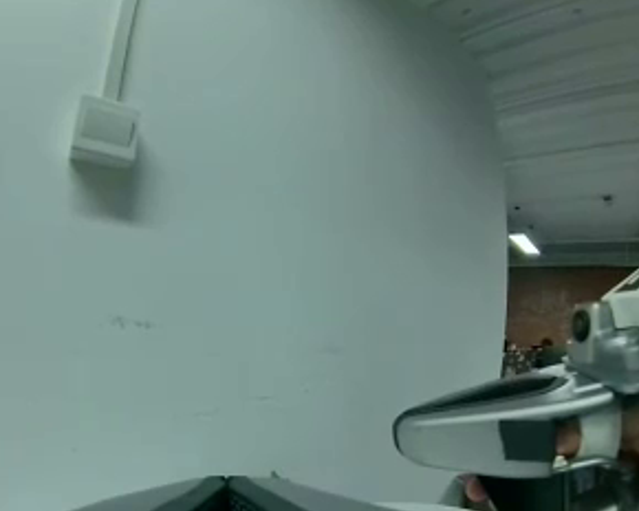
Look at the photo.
[request] Which sits in front relative to the camera, pixel column 168, row 476 or pixel column 514, row 166?
[reply] pixel column 168, row 476
[request] distance camera pixel column 192, row 225
Round it.
[reply] 0.51 m
[request] Which lies at a shorter distance from the camera: pixel column 228, row 210 or pixel column 523, row 148?
[reply] pixel column 228, row 210
[request] Give me the direct distance from pixel column 168, row 476 to pixel column 228, row 210. Round it.
[reply] 0.46 m
